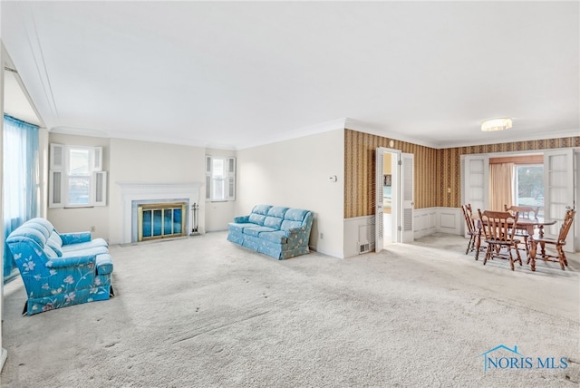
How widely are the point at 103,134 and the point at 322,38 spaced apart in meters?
5.82

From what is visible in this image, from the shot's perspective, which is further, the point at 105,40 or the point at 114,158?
the point at 114,158

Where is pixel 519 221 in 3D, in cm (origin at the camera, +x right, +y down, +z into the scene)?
(410, 49, 489)

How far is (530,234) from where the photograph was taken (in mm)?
4715

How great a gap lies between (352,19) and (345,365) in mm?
2578

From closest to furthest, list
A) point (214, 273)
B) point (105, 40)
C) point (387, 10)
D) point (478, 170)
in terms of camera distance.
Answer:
point (387, 10), point (105, 40), point (214, 273), point (478, 170)

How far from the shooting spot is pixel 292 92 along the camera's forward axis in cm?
353

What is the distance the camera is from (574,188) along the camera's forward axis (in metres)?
5.63

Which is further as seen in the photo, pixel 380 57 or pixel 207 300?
pixel 207 300

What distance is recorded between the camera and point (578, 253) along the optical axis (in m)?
5.52

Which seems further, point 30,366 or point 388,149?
point 388,149

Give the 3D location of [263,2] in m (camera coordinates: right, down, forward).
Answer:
(-0.18, -1.28, 1.83)

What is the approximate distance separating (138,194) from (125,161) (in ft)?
2.61

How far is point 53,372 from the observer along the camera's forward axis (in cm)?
198

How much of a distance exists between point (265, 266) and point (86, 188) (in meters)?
4.48

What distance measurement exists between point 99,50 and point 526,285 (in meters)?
5.71

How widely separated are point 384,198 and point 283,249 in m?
4.21

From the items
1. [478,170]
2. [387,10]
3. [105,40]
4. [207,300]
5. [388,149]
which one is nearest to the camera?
[387,10]

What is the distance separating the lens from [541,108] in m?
4.12

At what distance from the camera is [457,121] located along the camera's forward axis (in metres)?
4.95

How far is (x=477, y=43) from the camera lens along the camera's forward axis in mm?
2320

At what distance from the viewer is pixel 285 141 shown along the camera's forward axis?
632cm

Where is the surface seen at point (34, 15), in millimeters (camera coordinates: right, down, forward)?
(-1865, -1302, 2000)
